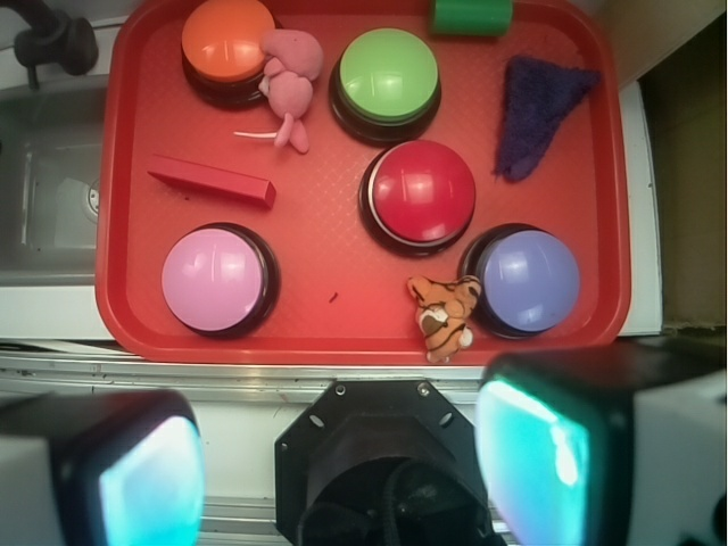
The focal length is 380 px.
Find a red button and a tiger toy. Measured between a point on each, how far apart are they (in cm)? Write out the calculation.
Red button: pixel (419, 193), depth ≈ 26.6 cm
Tiger toy: pixel (444, 315), depth ≈ 26.6 cm
Offset across the image ≈ 8.8 cm
Depth offset = 26.6 − 26.6 = 0.0 cm
Distance = √(offset across the image² + depth offset²) = √(8.8² + 0.0²) = 8.8 cm
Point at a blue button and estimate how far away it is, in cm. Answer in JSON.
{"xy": [526, 279], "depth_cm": 26.7}
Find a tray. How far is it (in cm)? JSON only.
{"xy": [341, 324], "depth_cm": 29.0}
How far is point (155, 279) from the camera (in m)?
0.29
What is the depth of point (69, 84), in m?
0.32
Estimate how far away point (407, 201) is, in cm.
26.7
